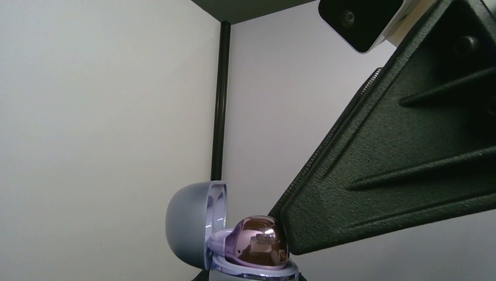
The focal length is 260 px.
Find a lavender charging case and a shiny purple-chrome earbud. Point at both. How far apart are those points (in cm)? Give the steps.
Lavender charging case: pixel (197, 209), depth ≈ 7.0 cm
Shiny purple-chrome earbud: pixel (252, 245), depth ≈ 6.7 cm
Gap across the image ≈ 1.7 cm
Depth gap = 7.0 - 6.7 = 0.3 cm
Total distance = √(gap across the image² + depth gap²) = √(1.7² + 0.3²) = 1.7 cm
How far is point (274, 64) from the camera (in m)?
0.834
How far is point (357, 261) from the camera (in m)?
0.646
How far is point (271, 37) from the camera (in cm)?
85.2
